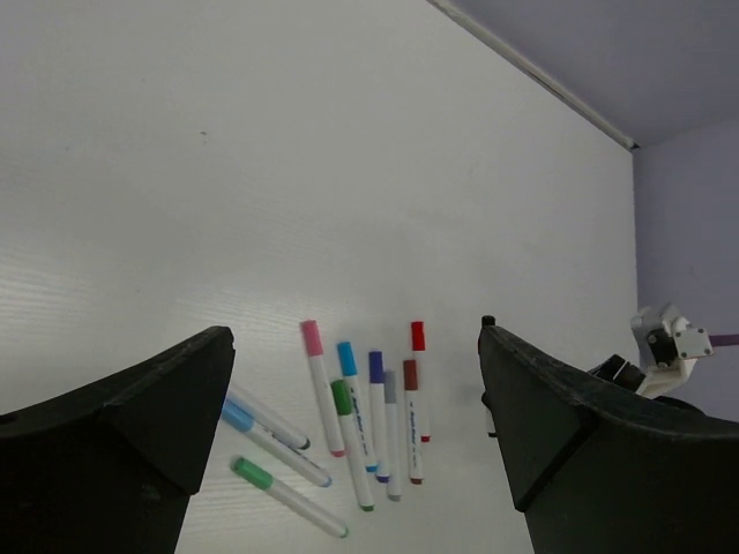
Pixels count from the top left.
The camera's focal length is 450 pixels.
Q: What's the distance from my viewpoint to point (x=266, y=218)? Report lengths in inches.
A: 15.0 in
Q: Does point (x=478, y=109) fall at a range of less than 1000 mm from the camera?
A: Yes
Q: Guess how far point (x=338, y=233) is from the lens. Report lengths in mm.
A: 424 mm
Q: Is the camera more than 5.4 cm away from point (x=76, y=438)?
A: Yes
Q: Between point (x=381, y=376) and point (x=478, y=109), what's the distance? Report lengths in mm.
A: 366 mm
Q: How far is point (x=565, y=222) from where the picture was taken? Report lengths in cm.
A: 67.3 cm
